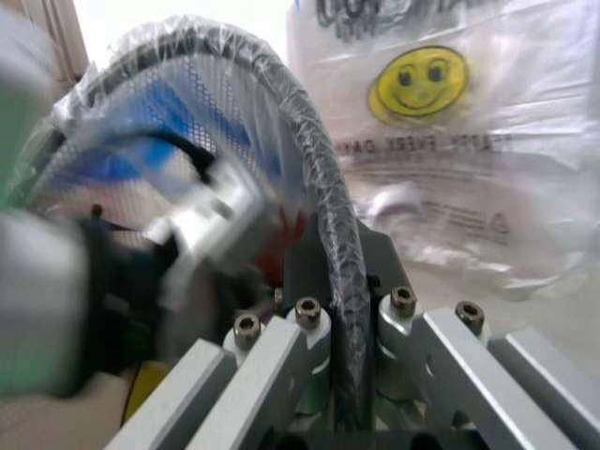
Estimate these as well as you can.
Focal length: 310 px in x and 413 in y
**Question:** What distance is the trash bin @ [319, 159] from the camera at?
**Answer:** 11.0 cm

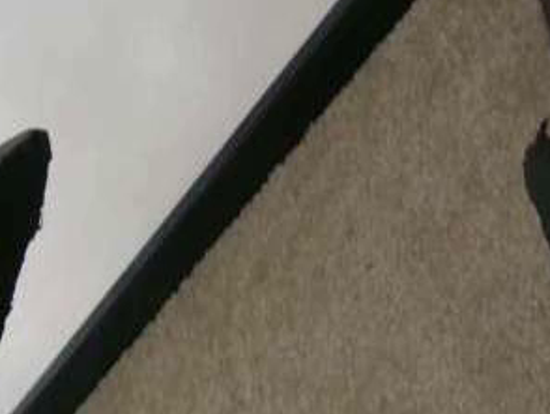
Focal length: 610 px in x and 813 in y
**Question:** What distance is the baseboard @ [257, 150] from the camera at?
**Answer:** 49.5 cm

